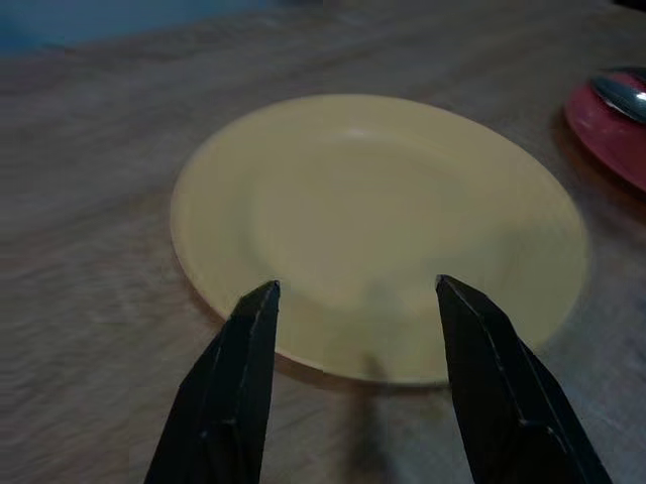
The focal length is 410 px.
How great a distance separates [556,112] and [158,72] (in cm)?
32.8

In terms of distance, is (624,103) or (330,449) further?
(624,103)

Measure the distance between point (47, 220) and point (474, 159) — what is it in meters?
0.24

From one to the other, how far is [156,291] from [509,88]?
1.112ft

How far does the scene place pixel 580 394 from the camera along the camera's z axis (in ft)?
0.53

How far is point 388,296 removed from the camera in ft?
0.60

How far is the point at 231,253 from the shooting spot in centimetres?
18.5

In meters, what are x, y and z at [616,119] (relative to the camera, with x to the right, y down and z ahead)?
(0.221, -0.092, 0.308)

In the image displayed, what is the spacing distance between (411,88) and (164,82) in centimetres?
20.3

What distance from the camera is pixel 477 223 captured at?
22.4 centimetres

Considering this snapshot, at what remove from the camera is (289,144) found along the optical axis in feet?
0.85

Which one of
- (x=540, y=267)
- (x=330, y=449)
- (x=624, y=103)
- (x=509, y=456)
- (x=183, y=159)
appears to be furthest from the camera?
(x=624, y=103)

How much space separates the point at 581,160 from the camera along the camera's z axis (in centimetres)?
28.1

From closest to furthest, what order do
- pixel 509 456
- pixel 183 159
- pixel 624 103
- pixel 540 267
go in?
1. pixel 509 456
2. pixel 540 267
3. pixel 183 159
4. pixel 624 103

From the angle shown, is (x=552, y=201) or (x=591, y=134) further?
(x=591, y=134)

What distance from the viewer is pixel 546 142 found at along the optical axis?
295mm

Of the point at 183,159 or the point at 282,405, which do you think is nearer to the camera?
the point at 282,405

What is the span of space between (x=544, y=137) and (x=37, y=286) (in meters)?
0.33

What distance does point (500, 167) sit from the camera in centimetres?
25.1

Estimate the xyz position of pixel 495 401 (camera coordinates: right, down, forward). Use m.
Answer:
(0.031, 0.029, 0.074)

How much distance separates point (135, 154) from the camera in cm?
25.2

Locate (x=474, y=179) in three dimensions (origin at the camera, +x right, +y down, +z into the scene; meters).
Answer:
(0.091, -0.037, 0.250)

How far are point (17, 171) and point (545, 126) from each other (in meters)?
0.36
